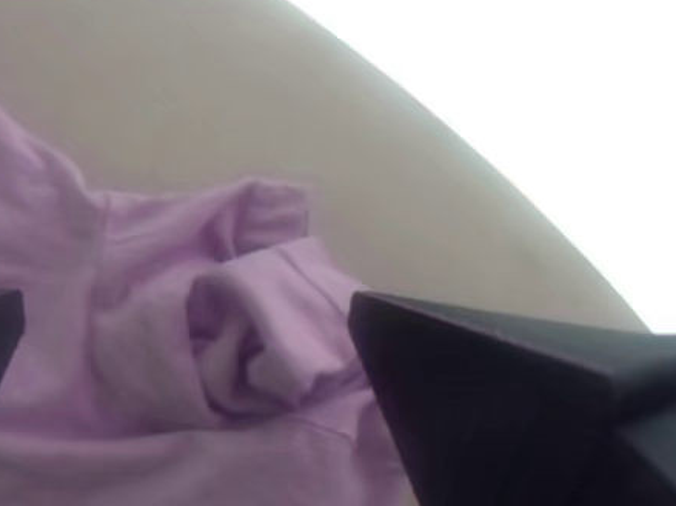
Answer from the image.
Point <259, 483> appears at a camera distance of 7 inches.
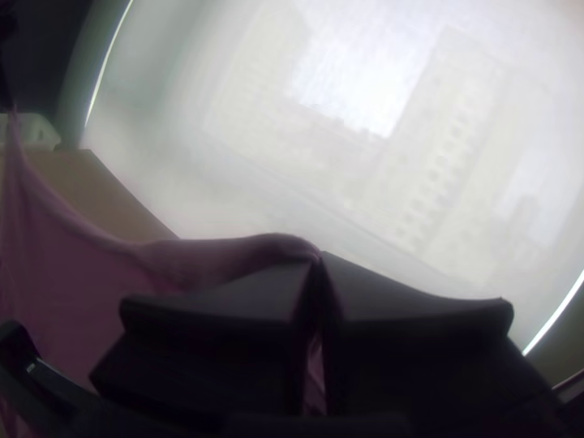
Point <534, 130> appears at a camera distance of 17 inches.
